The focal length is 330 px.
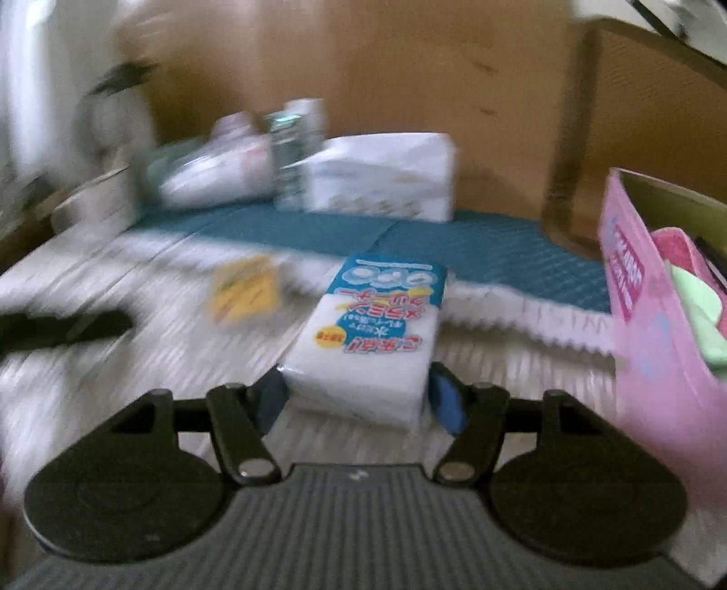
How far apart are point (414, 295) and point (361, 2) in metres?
0.395

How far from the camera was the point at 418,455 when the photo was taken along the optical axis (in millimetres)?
118

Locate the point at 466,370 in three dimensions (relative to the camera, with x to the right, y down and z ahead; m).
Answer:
(0.053, 0.041, 0.155)

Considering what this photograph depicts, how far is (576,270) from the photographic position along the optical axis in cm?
22.5

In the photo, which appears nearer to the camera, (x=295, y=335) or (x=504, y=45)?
(x=295, y=335)

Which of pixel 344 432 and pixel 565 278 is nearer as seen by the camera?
pixel 344 432

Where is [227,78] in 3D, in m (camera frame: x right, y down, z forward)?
(-0.207, -0.332, 0.422)

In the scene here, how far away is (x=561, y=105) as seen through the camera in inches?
11.43

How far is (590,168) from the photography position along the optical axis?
30.2 cm

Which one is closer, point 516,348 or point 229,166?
point 516,348

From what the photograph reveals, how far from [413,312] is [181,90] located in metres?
0.587

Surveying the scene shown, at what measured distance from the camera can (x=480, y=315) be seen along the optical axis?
190 millimetres

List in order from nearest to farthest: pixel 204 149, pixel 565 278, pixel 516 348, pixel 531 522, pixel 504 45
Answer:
1. pixel 531 522
2. pixel 516 348
3. pixel 565 278
4. pixel 504 45
5. pixel 204 149

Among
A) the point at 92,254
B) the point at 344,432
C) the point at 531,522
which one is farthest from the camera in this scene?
the point at 92,254

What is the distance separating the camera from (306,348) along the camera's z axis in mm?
120

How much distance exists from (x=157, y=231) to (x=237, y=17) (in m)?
0.344

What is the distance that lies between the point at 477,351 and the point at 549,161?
0.997 feet

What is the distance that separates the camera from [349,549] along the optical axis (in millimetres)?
37

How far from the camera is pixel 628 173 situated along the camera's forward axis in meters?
0.241

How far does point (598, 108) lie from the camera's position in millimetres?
261

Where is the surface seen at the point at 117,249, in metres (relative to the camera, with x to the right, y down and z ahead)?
(-0.295, -0.047, 0.329)

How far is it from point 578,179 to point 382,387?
0.368 m

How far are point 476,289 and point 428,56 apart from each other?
30.0cm
